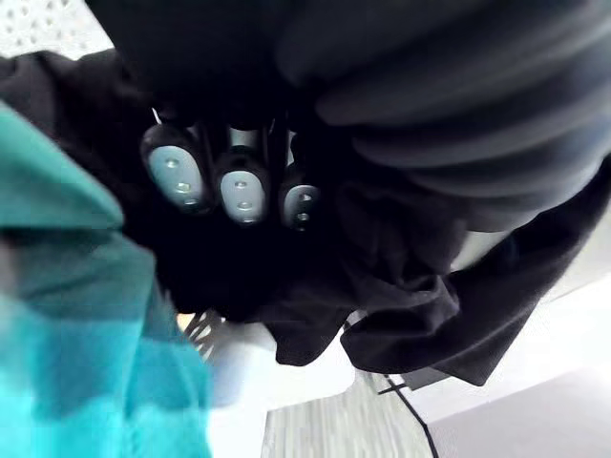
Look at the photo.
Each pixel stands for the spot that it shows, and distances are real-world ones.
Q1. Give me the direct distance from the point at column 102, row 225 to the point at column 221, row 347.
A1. 6.0cm

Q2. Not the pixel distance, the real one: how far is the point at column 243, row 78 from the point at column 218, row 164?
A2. 2.4cm

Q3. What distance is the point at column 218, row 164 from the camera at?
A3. 8.2cm

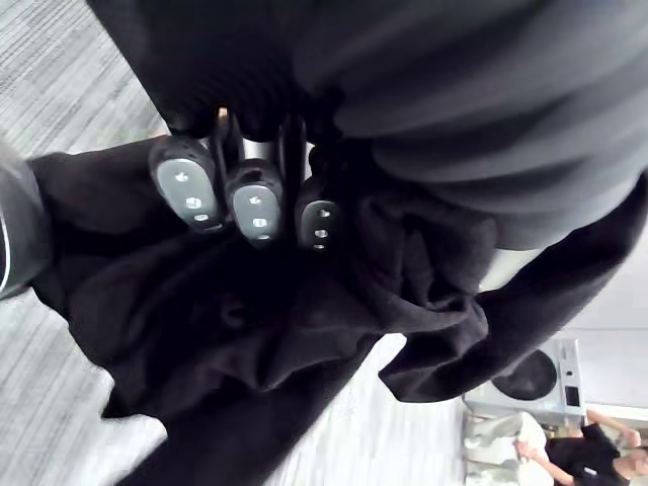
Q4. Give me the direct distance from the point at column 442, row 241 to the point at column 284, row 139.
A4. 5.0cm

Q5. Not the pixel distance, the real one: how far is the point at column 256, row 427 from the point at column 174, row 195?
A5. 7.7cm

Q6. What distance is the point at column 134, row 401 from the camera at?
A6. 10.0cm

